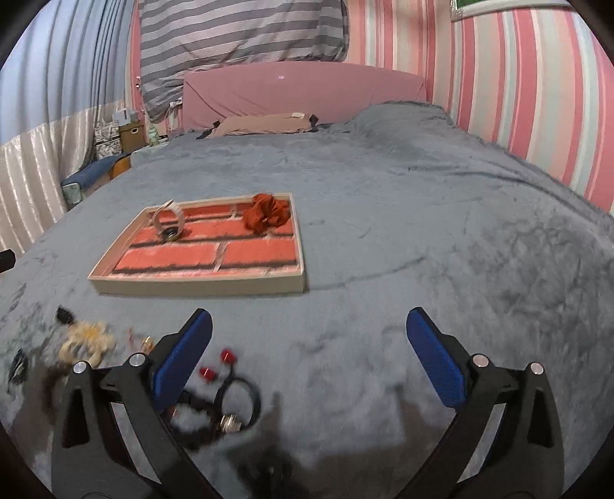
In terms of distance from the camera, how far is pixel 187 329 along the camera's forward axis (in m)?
0.09

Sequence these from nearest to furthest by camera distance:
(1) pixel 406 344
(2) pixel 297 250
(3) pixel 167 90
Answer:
(1) pixel 406 344, (2) pixel 297 250, (3) pixel 167 90

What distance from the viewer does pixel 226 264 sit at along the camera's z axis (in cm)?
33.5

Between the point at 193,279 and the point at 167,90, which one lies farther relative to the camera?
the point at 167,90

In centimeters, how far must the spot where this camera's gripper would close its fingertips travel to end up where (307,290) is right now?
17.0

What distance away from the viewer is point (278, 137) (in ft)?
3.97

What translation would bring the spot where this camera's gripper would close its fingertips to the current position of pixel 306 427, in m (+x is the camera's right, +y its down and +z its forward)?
(-0.001, 0.117, 0.026)

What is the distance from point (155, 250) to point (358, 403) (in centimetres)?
38.7

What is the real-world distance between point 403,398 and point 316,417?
8.1cm

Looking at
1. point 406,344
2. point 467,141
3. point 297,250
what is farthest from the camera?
point 467,141

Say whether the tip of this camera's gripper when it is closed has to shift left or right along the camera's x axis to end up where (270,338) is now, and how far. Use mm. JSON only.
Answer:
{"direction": "left", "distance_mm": 40}

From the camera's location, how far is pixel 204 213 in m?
0.46

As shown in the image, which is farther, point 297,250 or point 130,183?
point 130,183

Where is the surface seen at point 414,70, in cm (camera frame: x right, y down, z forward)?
(91.9, -148.5, 146.9)

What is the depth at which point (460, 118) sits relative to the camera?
1.17 m

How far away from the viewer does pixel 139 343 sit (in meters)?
0.20

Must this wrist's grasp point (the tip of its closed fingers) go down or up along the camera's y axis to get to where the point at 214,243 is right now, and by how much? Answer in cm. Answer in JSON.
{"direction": "up", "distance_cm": 3.8}

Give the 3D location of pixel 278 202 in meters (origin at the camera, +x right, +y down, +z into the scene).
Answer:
(-0.051, -0.074, 0.419)

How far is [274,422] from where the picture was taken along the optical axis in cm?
15.9

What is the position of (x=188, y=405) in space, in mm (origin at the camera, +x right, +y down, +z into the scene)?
(-108, 147, 158)

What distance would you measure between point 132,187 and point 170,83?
4.896 feet

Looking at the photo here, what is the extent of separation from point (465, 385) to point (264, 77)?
196.6cm

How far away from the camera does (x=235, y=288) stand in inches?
10.71

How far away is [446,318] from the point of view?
0.24m

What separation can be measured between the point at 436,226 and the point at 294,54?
70.53 inches

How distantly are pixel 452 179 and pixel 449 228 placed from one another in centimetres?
21.4

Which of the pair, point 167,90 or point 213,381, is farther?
point 167,90
